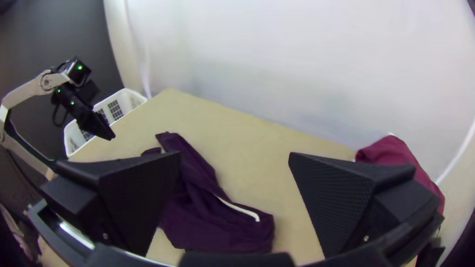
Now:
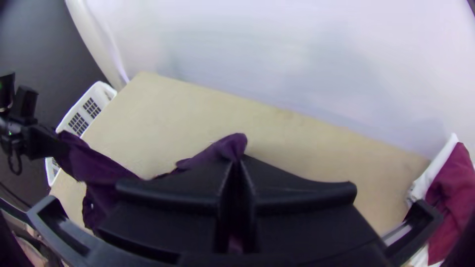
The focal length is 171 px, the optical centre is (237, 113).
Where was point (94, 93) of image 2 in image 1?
[120, 96]
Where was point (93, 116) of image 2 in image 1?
[114, 116]
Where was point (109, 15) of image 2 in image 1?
[150, 37]
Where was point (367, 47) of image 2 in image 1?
[319, 80]
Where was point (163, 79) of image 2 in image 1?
[188, 94]
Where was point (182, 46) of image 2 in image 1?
[206, 73]
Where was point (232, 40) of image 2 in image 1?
[241, 74]
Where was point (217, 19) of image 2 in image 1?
[233, 60]
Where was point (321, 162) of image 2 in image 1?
[286, 144]
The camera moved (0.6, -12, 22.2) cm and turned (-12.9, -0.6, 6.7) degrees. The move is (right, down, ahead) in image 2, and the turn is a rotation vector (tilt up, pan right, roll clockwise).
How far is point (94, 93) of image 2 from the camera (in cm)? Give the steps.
Same point in image 1: (120, 96)
Lens distortion: too large to triangulate
Estimated depth ≈ 72.1 cm
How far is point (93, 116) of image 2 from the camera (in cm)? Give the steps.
Same point in image 1: (114, 116)
Lens distortion: too large to triangulate
Estimated depth ≈ 74.5 cm
